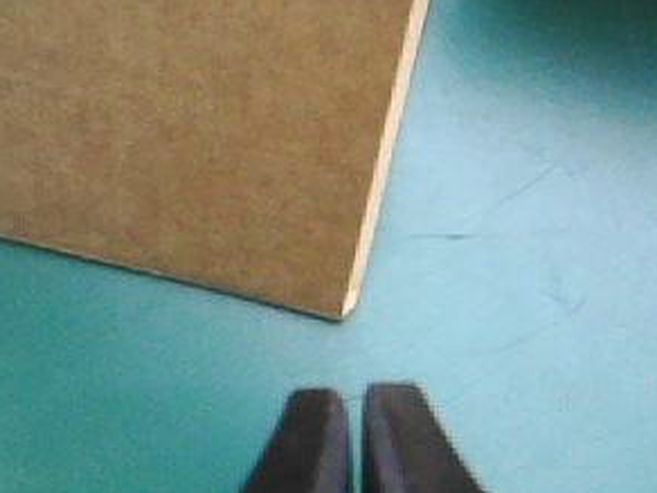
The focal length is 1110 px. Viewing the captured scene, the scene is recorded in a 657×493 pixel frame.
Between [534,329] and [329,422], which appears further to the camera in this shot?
[534,329]

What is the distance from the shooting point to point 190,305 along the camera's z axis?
208 mm

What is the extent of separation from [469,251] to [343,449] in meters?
0.113

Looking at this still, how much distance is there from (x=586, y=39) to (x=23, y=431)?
0.427 ft

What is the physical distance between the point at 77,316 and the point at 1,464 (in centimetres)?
2.9

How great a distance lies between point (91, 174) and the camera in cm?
20.7

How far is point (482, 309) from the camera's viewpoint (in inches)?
8.24

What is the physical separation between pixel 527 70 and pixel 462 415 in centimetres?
6.8

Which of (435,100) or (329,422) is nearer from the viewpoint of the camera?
(329,422)

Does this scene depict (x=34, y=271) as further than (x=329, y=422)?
Yes

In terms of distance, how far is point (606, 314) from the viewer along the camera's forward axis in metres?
0.210

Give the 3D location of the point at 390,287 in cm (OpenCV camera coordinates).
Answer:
(1.2, 0.8, 20.9)

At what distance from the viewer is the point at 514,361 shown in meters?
0.208

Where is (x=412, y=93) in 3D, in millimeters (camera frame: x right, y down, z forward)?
(17, -30, 216)

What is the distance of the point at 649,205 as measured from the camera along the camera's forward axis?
0.214 meters

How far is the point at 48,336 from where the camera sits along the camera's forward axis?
0.206m

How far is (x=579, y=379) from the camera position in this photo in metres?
0.207

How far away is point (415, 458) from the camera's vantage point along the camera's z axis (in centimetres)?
9.9

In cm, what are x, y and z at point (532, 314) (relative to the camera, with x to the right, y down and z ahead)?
(3.8, 1.3, 20.9)

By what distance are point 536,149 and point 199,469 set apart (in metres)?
0.087

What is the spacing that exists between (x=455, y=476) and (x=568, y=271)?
0.121 meters
